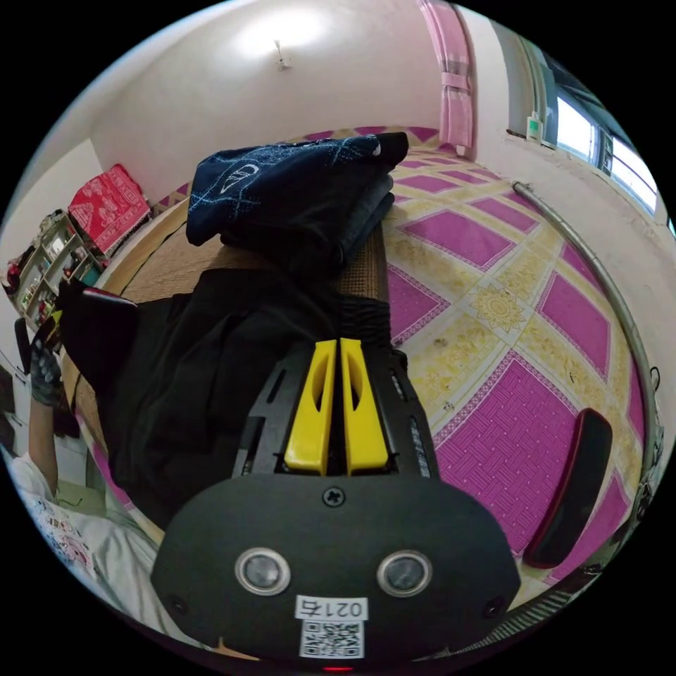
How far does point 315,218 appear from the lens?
214 millimetres

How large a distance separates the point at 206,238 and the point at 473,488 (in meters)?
0.455

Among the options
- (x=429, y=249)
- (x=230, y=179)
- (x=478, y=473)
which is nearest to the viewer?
(x=478, y=473)

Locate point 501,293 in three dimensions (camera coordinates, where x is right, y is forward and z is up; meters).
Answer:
(0.248, 0.241, 0.076)

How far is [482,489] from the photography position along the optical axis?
12.8cm

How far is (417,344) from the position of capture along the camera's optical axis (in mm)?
221

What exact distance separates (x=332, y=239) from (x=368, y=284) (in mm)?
82

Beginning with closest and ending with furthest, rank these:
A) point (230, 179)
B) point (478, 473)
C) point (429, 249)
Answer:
point (478, 473)
point (230, 179)
point (429, 249)

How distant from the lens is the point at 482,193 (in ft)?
1.511

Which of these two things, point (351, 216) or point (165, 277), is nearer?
point (351, 216)

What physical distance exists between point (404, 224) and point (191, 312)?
42.7 centimetres

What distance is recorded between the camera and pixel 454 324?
0.744 ft

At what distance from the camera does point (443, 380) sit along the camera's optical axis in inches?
7.63

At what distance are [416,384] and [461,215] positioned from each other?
1.468 ft

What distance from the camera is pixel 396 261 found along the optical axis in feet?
0.990

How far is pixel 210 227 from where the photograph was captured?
0.225 m

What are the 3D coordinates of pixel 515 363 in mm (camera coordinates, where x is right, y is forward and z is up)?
(213, 185, -25)

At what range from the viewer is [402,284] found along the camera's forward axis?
0.273 m

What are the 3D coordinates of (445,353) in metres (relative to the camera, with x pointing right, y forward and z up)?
(0.121, 0.209, -0.012)

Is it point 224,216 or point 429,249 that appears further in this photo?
point 429,249

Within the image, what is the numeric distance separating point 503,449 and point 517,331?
15.7 cm

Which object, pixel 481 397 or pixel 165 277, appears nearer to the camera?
pixel 481 397

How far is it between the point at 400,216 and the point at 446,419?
1.378 ft
